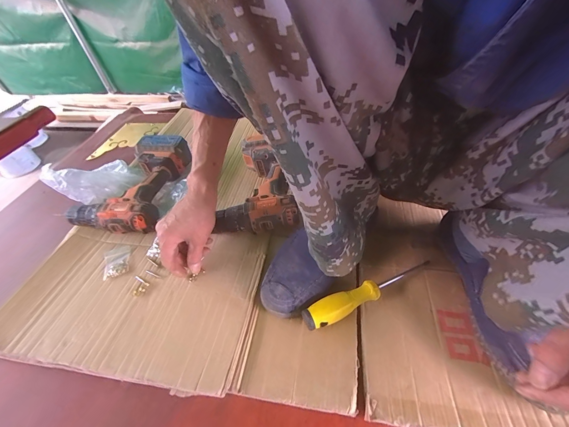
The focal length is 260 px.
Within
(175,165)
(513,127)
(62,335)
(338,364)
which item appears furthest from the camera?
(175,165)

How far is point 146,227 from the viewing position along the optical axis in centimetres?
47.1

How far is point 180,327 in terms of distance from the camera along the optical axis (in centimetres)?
35.9

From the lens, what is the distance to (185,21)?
0.14 m

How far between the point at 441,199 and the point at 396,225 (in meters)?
0.15

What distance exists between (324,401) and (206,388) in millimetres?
135

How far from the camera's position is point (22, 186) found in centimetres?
205.8

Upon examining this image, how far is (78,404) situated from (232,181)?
1.363ft

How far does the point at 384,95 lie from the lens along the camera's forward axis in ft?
0.61

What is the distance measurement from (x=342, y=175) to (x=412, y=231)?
0.866 feet

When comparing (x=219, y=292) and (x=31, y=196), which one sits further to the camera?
(x=31, y=196)

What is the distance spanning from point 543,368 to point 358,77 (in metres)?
0.28

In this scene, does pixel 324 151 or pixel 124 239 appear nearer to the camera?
pixel 324 151

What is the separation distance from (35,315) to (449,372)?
56.0 centimetres

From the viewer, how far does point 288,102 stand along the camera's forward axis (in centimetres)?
17.2

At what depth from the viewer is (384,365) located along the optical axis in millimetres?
319

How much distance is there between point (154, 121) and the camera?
0.83 m

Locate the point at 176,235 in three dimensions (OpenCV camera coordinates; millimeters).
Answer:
(-150, 31, 366)

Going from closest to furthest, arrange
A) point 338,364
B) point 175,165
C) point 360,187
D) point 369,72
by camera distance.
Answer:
point 369,72
point 360,187
point 338,364
point 175,165

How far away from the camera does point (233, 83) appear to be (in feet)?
0.57

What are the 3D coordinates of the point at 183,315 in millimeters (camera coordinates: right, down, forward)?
(-143, 144, 373)

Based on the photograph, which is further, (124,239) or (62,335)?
(124,239)

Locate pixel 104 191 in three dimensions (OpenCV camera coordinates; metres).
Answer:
(-0.356, -0.044, 0.521)
